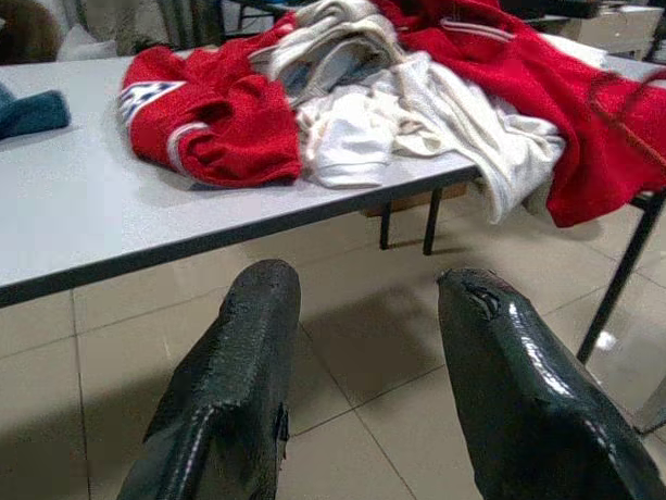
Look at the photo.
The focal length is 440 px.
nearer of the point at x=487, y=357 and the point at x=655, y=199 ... the point at x=487, y=357
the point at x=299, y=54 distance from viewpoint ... 46.6 centimeters
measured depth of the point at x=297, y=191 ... 36.7 centimeters
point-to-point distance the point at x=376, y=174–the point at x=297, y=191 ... 7.0 centimeters
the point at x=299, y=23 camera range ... 69.4 centimeters
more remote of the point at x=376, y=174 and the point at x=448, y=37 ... the point at x=448, y=37
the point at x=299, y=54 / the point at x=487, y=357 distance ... 45.9 centimeters
